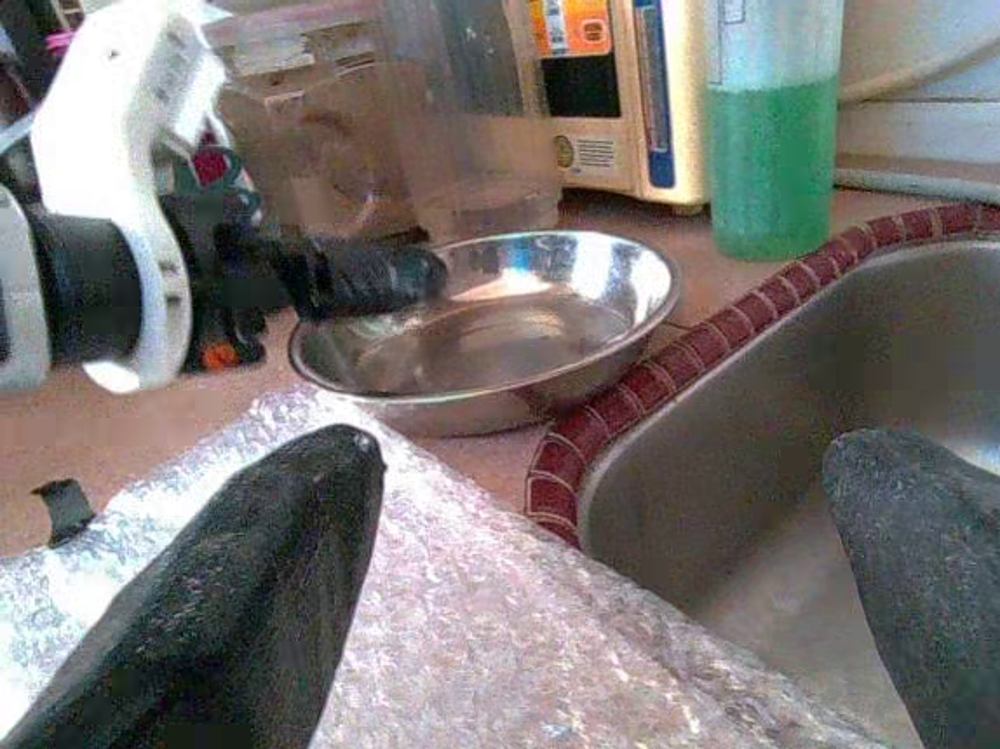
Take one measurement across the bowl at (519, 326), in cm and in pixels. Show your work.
Physical span ≈ 14.6 cm
Opposite edges: (301, 375), (679, 292)
Span in pixels = √((679 − 301)² + (375 − 292)²) = 387 px
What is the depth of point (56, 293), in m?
0.189
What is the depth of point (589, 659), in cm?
14.6
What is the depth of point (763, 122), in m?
0.316
